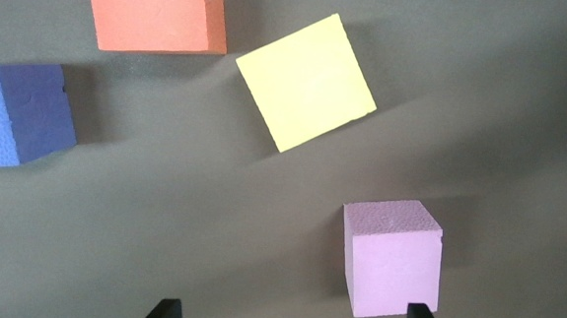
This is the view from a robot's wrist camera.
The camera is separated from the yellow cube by 22.1 centimetres.
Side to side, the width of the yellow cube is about 6.2 centimetres.
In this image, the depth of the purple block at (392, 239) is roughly 25.2 centimetres.
